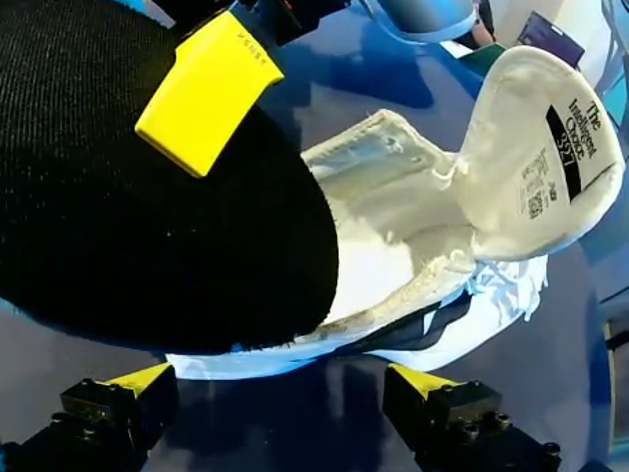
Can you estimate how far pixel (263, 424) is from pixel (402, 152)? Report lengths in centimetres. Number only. 16.1
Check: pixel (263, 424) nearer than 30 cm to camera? Yes
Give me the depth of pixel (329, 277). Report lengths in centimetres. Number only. 10.0
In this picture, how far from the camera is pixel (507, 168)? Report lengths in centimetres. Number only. 10.0
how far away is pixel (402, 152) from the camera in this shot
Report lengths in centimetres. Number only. 11.0
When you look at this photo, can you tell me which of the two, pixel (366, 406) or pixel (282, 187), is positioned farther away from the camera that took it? pixel (366, 406)
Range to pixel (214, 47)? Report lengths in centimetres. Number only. 5.6
